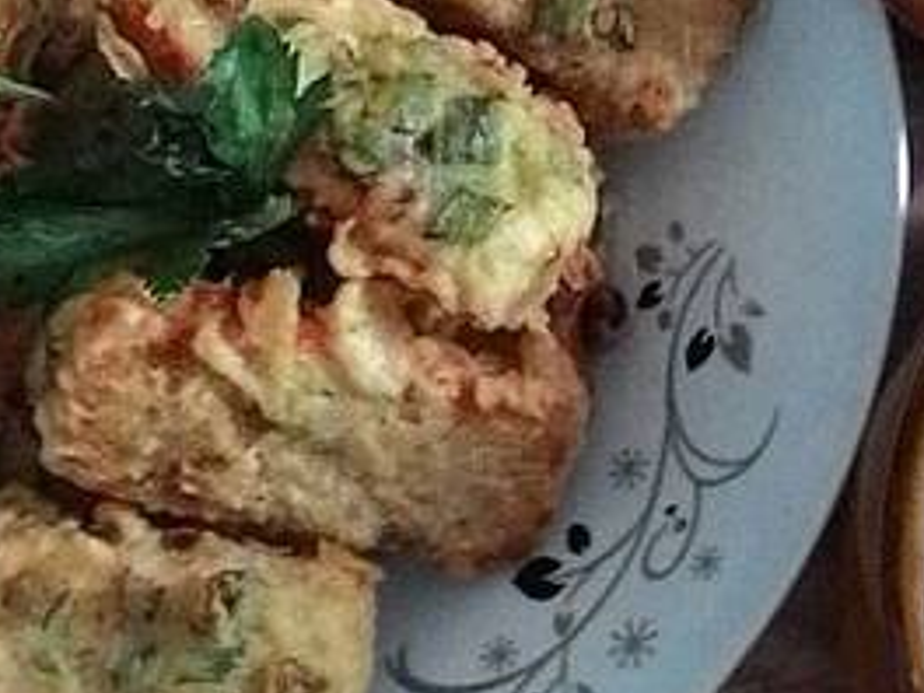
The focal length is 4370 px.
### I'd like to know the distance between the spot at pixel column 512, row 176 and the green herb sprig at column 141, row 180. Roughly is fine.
Close to 5 cm.

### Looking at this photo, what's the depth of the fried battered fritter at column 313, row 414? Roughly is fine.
Somewhere near 64 cm.

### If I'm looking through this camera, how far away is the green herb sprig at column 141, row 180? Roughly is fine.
It's about 63 cm away.

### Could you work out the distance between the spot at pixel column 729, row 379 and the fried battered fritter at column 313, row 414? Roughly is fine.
About 6 cm.

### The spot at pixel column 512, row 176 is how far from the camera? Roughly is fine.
64 cm, roughly.

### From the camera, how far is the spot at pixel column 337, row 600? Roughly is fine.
Depth: 66 cm.

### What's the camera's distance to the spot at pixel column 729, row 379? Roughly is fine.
About 66 cm from the camera.

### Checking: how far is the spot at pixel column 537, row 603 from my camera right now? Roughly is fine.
It's 66 cm away.

